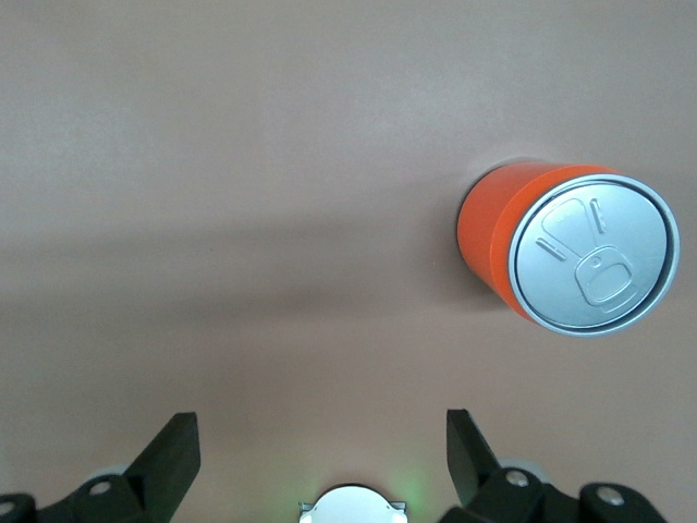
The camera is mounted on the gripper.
Under 30 cm from the camera, point (392,349)? (Y/N) N
please estimate depth for the orange can near (511,233)
(Unit: cm) 41.5 cm
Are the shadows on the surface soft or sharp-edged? Soft and blurry.
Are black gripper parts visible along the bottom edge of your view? Yes, on both sides.
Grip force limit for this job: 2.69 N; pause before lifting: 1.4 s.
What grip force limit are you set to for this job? 2.69 N
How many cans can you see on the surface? There is one can.
